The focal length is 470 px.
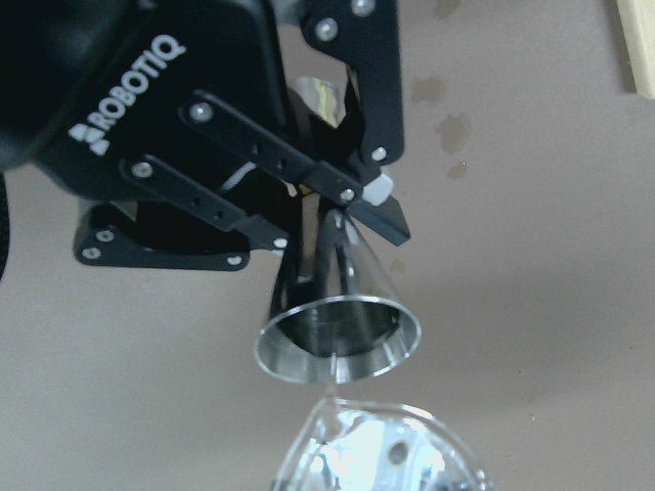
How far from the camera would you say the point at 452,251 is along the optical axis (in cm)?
37.1

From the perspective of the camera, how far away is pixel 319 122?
13.2 centimetres

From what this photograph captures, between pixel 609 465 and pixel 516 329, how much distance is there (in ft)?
0.747

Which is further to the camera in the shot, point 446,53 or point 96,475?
point 96,475

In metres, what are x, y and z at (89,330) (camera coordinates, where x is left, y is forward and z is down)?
(0.221, 0.437, 0.080)

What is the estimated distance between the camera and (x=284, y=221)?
14.1 centimetres

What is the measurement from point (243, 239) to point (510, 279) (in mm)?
291

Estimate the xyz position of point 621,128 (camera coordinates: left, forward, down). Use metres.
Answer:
(-0.195, 0.314, -0.077)

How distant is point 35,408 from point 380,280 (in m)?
0.518

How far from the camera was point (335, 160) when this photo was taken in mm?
126

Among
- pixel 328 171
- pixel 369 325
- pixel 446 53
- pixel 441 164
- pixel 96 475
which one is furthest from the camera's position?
pixel 96 475

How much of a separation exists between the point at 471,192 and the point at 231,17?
0.925ft

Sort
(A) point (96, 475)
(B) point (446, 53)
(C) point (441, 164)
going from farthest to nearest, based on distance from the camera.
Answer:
(A) point (96, 475), (C) point (441, 164), (B) point (446, 53)

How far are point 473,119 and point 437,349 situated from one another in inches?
8.23

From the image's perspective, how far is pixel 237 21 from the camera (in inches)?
3.58

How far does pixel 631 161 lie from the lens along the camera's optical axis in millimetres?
325

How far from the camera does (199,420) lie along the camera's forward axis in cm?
49.6

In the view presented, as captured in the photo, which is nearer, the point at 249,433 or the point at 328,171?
the point at 328,171

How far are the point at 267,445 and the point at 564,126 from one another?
1.376 feet

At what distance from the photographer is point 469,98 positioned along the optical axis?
12.19 inches

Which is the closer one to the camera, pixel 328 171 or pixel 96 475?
pixel 328 171

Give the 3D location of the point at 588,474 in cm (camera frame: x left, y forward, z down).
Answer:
(-28.0, 50.6, 24.7)

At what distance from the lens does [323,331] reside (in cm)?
14.5
